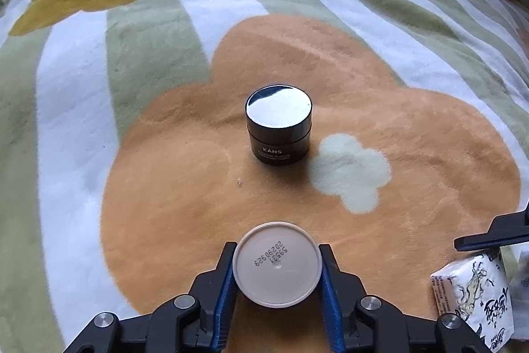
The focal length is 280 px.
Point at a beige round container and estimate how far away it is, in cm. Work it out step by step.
Position in the image: (276, 269)
Edge pixels: (233, 265), (322, 265)
Size in pixels = 322 − 233 = 89 px
True size ≈ 3.4 cm
Distance from the camera = focal length × true size / size in pixels = 280 × 3.4 / 89 = 10.7 cm
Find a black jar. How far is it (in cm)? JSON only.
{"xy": [278, 124], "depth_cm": 13.1}
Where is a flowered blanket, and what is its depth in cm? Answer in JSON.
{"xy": [171, 186], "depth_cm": 13.8}
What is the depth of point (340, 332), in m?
0.070
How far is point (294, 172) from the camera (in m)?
0.148
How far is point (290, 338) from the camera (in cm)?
10.8
